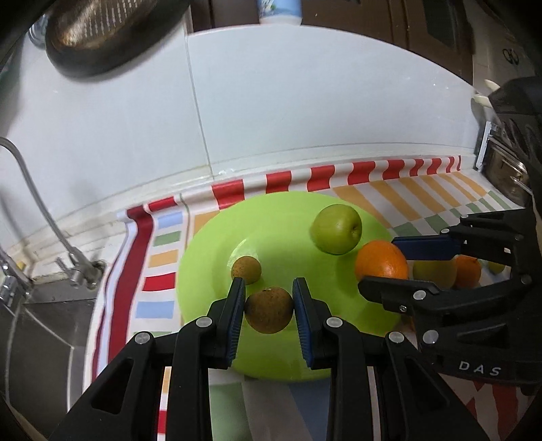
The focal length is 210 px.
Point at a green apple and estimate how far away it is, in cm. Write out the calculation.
Position in the image: (335, 230)
Edge pixels: (325, 252), (349, 205)
Size in the image = √((349 − 325)² + (252 − 205)²) = 53 px
True size ≈ 5.0 cm
Distance from the camera = focal length × true size / size in the image = 210 × 5.0 / 53 = 19.8 cm
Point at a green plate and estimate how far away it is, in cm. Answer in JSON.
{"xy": [266, 227], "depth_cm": 24.3}
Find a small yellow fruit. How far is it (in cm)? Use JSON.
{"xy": [441, 273], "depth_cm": 13.2}
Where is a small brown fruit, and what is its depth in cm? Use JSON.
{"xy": [270, 308], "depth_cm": 10.2}
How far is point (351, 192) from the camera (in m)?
0.298
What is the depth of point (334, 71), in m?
0.214
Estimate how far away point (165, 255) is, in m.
0.234
